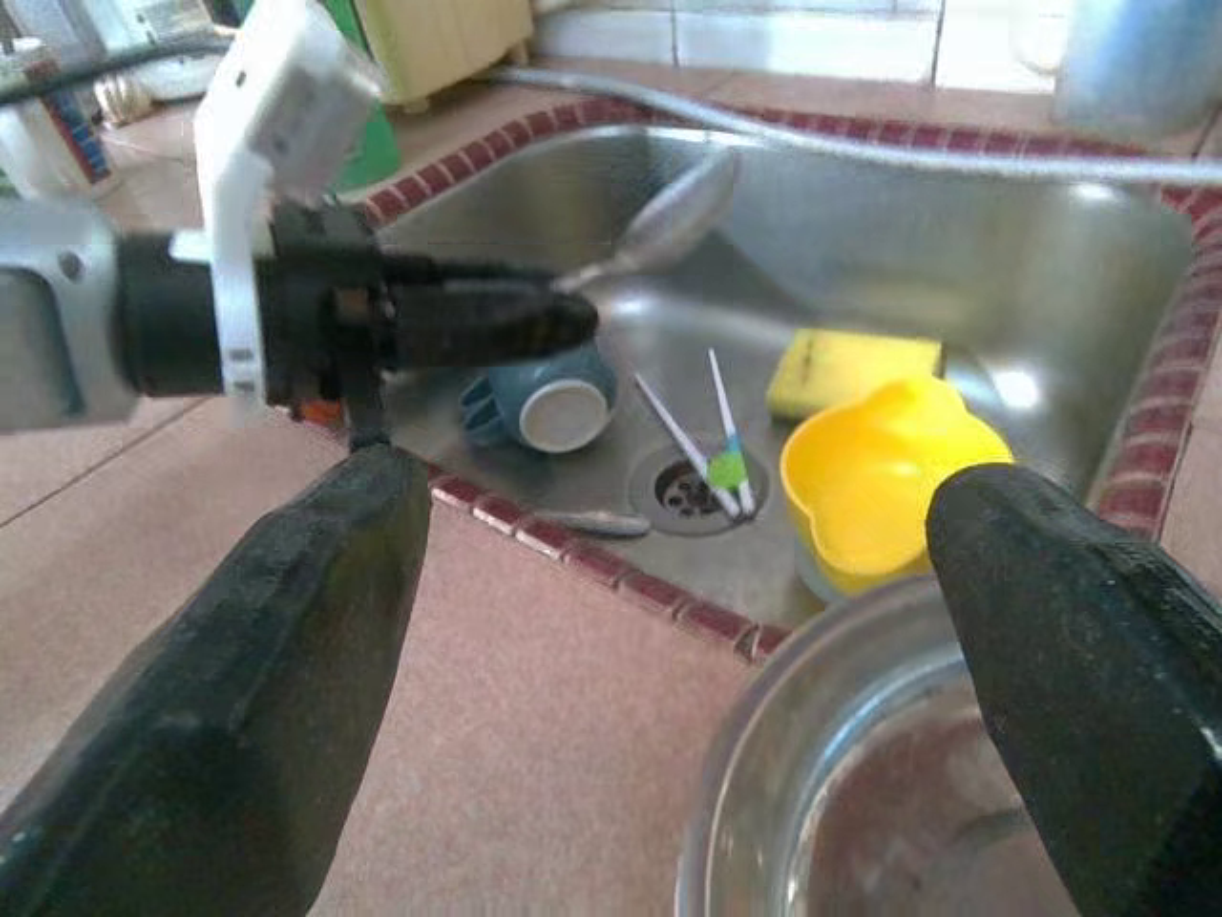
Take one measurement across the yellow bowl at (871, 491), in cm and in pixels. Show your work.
True size: about 10.6 cm
Endpoints: (795, 524), (999, 437)
Size in pixels = sqrt((999 - 795)^2 + (524 - 437)^2) = 222 px
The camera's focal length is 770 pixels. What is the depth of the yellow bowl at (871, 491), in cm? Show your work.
Distance = focal length * true size / size in pixels = 770 * 10.6 / 222 = 36.8 cm
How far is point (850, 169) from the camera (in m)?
0.429
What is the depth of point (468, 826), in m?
0.168
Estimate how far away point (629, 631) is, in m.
0.200
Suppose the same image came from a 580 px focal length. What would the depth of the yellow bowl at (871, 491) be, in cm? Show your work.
Distance = focal length * true size / size in pixels = 580 * 10.6 / 222 = 27.7 cm
